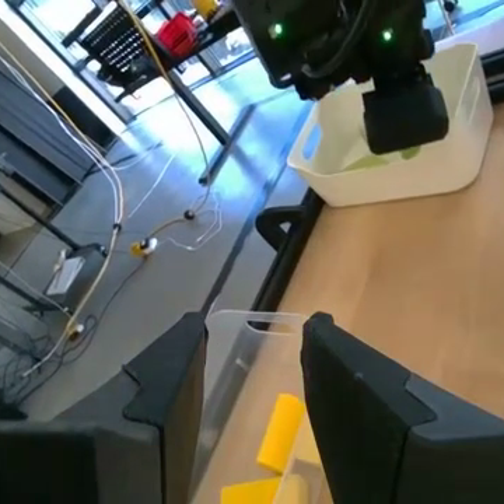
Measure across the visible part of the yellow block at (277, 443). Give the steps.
Physical size ~ 6.4 cm
Endpoints: (269, 469), (294, 397)
Size in the image = sqrt((294 - 269)**2 + (469 - 397)**2) = 76 px
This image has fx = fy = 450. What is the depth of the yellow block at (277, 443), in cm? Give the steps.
Depth = focal length * physical size / size in the image = 450 * 6.4 / 76 = 37.9 cm
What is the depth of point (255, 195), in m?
2.475
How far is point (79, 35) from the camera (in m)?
2.433
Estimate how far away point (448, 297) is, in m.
0.400
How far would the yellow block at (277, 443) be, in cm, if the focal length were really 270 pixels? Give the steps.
Depth = focal length * physical size / size in the image = 270 * 6.4 / 76 = 22.7 cm
